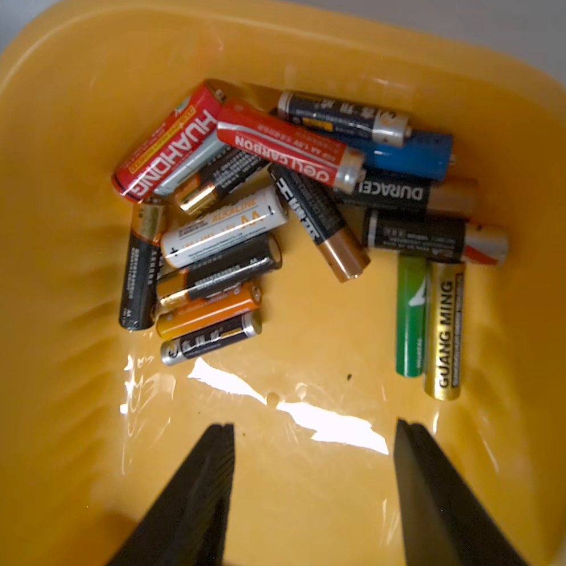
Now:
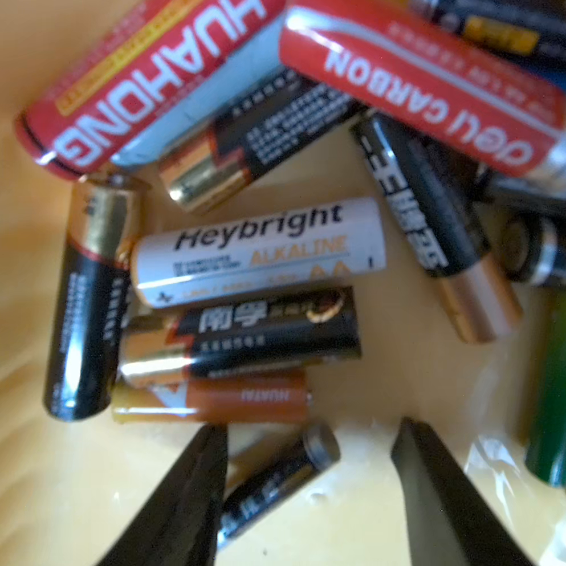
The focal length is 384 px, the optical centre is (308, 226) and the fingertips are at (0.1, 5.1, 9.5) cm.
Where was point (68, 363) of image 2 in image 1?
[131, 296]
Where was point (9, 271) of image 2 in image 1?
[104, 248]
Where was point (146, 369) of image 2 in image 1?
[169, 298]
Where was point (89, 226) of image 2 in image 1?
[141, 223]
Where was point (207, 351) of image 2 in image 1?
[198, 284]
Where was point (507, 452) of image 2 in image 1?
[384, 359]
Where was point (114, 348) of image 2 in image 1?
[153, 290]
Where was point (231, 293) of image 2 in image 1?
[209, 253]
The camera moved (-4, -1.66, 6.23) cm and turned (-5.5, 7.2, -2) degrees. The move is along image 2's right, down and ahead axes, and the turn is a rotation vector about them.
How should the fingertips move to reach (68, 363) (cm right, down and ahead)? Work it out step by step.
In image 1: (131, 296)
Lens distortion: small
With the camera's turn undone = (131, 296) rotated by (5.5, -7.2, 2) degrees = (69, 255)
Disparity in y = 255 − 363 = -108 px
Pixels from centre = 255 − 226 = 29 px
Depth = (focal length × move down − pixels from centre × move ahead) / disparity = (384 × (-1.66) − 29 × 6.23) / (-108) = (-637.44 − 180.67) / (-108) = -818.11 / (-108) = 7.6 cm
Right of the camera ≈ -4.7 cm
Down from the camera ≈ 2.5 cm
From the fingertips = (right, down, depth) − fingertips = (-4.7, 2.5, 7.6) − (0.1, 5.1, 9.5) = (-4.8, -2.6, -1.9) cm
Between the fingers? no
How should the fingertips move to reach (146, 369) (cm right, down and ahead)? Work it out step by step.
In image 1: (169, 298)
Lens distortion: small
With the camera's turn undone = (169, 298) rotated by (5.5, -7.2, 2) degrees = (112, 257)
Disparity in y = 257 − 369 = -112 px
Pixels from centre = 257 − 226 = 31 px
Depth = (focal length × move down − pixels from centre × move ahead) / disparity = (384 × (-1.66) − 31 × 6.23) / (-112) = (-637.44 − 193.13) / (-112) = -830.57 / (-112) = 7.4 cm
Right of the camera ≈ -3.1 cm
Down from the camera ≈ 2.6 cm
From the fingertips = (right, down, depth) − fingertips = (-3.1, 2.6, 7.4) − (0.1, 5.1, 9.5) = (-3.2, -2.5, -2.1) cm
Between the fingers? no
